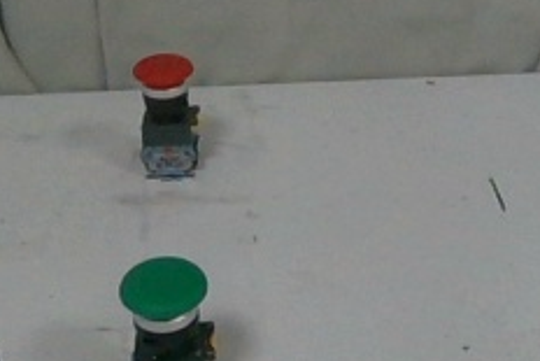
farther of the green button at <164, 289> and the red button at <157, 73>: red button
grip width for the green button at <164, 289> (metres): 0.039
